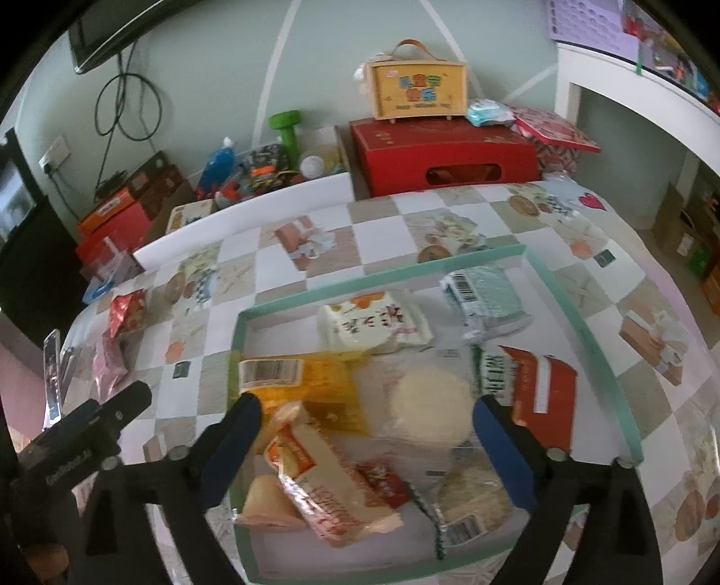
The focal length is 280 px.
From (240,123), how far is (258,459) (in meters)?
0.671

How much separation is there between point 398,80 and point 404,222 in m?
0.355

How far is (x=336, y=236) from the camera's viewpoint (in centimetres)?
31.6

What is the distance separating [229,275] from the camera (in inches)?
12.20

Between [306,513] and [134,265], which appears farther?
[134,265]

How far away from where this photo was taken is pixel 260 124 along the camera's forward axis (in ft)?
1.632

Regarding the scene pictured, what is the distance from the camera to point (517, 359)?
152mm

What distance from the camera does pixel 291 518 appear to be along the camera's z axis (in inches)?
5.21

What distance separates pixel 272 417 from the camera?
16.4 cm

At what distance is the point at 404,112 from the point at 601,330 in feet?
1.708

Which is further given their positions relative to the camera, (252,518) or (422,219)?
(422,219)

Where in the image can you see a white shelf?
[630,77]

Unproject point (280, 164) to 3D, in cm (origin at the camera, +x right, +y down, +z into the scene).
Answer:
(-18.1, -33.0, 51.3)

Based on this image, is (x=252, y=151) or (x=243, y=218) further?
(x=252, y=151)

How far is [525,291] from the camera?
0.778 feet

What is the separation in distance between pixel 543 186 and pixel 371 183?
285mm

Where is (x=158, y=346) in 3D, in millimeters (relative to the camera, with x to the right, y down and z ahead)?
(-252, 36, 269)

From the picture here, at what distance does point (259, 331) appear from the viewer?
0.256m

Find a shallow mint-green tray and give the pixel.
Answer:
(581, 315)
